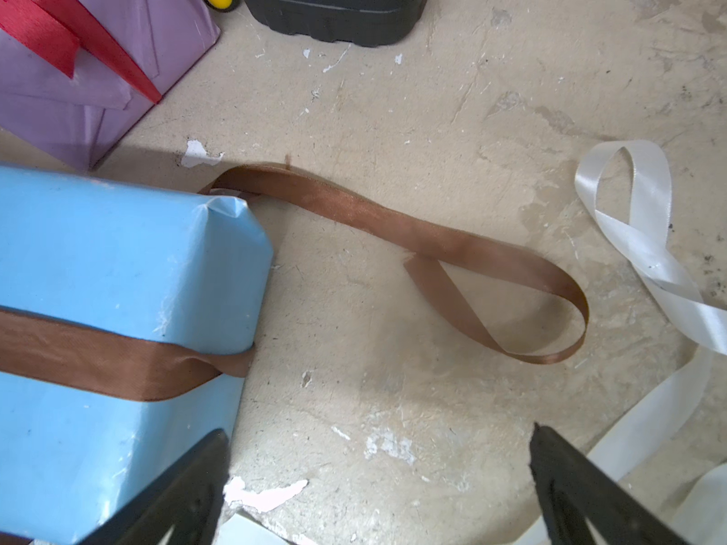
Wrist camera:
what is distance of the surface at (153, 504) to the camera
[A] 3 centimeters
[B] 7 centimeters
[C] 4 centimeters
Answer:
[B] 7 centimeters
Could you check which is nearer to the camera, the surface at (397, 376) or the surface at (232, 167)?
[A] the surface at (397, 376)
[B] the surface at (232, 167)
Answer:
[A] the surface at (397, 376)
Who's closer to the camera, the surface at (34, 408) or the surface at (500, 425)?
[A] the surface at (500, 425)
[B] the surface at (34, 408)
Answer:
[B] the surface at (34, 408)
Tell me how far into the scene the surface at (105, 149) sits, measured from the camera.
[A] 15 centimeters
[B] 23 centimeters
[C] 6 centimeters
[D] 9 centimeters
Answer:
[B] 23 centimeters
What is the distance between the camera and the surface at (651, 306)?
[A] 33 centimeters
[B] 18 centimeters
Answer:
[B] 18 centimeters
